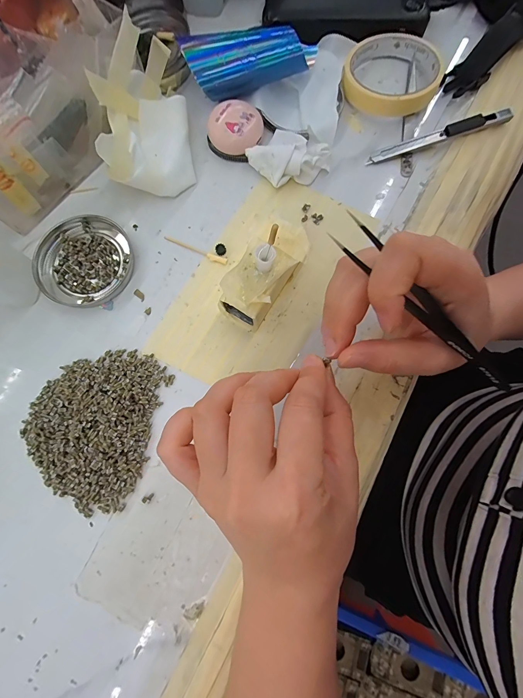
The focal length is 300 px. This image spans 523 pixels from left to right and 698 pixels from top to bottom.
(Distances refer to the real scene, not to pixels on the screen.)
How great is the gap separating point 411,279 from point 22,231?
311mm

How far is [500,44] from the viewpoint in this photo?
0.925ft

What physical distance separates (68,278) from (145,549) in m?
0.216

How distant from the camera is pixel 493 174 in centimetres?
26.5

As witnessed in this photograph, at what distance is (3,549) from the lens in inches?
8.41

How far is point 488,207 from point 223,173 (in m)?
0.237

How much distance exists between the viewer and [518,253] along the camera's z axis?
52.47 inches

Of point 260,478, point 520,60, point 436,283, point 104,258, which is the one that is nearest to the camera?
point 260,478

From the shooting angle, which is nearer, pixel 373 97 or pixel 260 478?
pixel 260 478

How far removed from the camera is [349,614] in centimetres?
39.6

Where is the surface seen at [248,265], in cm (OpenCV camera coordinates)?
(-0.9, -6.1, 22.1)

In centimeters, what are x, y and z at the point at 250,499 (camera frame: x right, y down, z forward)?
(-0.4, 6.0, 12.1)

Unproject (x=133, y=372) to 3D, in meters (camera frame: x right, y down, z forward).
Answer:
(-0.098, 0.018, 0.231)

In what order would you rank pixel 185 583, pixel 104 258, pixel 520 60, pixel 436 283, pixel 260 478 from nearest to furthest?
pixel 260 478 < pixel 436 283 < pixel 185 583 < pixel 104 258 < pixel 520 60

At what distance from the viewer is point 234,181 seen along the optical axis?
274 mm

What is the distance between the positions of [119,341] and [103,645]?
20.6 cm

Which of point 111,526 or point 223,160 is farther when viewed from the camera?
point 223,160

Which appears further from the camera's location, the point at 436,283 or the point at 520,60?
the point at 520,60

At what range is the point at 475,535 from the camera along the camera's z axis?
208 mm

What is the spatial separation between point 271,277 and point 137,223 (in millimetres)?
137

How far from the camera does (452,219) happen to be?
0.260 metres

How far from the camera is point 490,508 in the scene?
8.21 inches

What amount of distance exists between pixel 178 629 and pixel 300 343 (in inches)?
8.40
